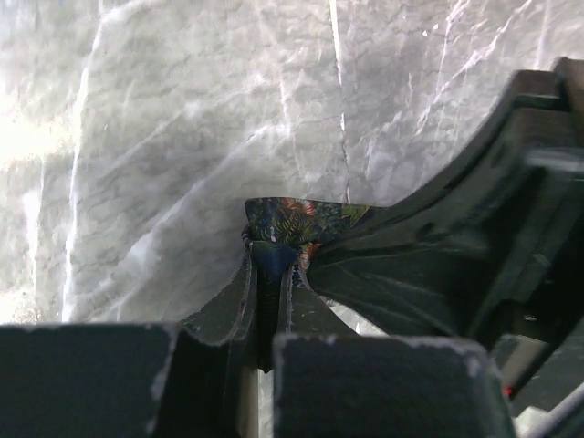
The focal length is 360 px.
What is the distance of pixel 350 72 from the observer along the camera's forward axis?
19.4 centimetres

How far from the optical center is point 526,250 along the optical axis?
0.288 feet

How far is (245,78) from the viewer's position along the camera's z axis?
166mm

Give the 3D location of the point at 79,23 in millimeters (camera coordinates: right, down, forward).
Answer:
(-79, -74, 132)

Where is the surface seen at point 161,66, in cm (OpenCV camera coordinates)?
(-5.4, -6.5, 14.8)

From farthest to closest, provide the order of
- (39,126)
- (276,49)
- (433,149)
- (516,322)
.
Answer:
(433,149) → (276,49) → (39,126) → (516,322)

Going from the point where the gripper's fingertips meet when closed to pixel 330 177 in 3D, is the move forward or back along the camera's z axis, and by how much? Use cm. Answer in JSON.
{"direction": "forward", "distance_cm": 4.7}

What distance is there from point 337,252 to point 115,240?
0.302 ft

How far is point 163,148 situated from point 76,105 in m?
0.035

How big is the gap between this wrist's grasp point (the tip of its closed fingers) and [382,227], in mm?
46

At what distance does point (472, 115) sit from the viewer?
9.82 inches

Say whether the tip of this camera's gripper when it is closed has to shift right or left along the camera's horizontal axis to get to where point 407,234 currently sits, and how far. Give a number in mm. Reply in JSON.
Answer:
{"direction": "right", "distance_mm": 45}

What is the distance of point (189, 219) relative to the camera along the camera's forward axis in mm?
161

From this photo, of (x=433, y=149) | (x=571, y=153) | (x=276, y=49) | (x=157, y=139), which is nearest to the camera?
(x=571, y=153)

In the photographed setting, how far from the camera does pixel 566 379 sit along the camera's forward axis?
0.099 meters

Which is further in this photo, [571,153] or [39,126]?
[39,126]

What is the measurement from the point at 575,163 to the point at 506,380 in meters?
0.074

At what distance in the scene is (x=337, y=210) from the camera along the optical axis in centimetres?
18.3

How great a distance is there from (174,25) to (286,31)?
0.054 meters

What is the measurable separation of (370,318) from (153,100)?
0.431 feet

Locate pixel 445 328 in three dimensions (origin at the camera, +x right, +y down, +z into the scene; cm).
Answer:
(5.5, 3.8, 12.7)

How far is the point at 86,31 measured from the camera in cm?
13.3

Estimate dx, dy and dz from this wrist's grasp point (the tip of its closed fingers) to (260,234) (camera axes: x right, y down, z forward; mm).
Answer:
(-8, -12, 14)

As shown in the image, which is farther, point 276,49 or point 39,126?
point 276,49

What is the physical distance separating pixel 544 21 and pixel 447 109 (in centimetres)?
13.3

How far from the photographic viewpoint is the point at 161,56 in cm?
14.7

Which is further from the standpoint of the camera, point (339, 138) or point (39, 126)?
point (339, 138)
